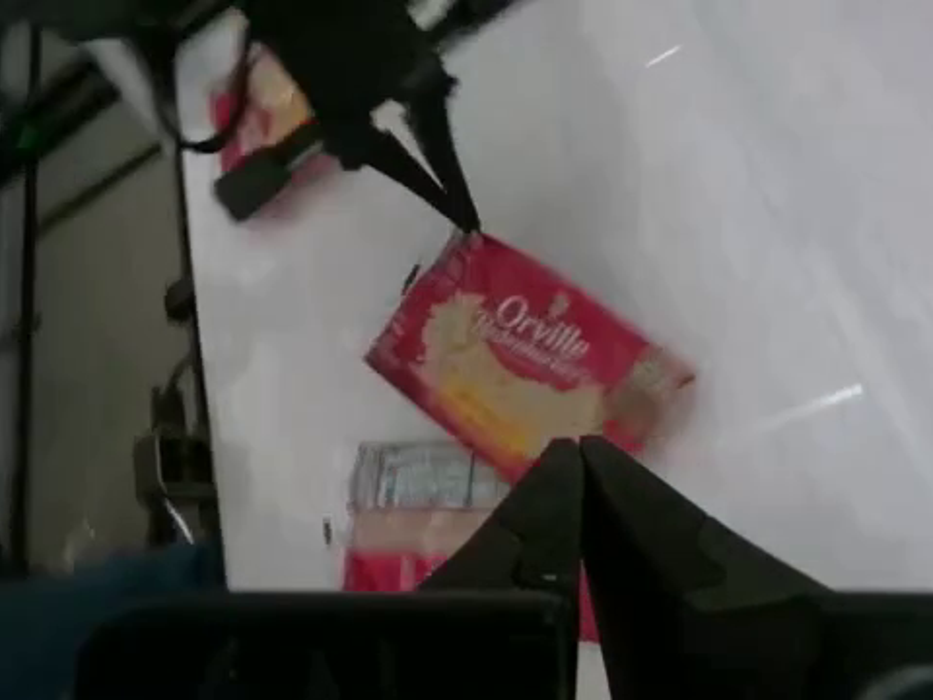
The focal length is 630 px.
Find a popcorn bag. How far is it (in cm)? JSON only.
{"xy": [519, 362], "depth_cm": 32.5}
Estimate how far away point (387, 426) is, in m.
0.40
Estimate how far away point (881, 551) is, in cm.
27.6
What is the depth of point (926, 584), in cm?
26.7
